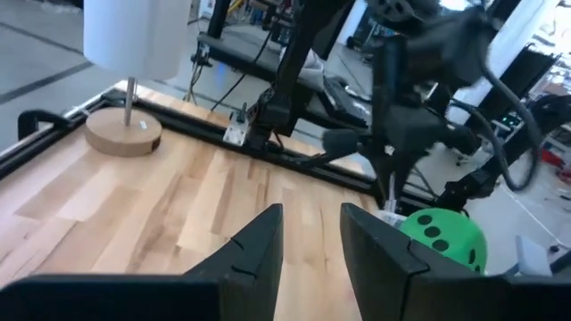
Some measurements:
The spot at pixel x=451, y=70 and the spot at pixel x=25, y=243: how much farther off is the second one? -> 87 mm
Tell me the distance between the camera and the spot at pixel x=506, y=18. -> 567 mm
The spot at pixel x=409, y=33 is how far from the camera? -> 331 mm
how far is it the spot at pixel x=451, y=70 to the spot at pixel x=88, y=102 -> 720 mm
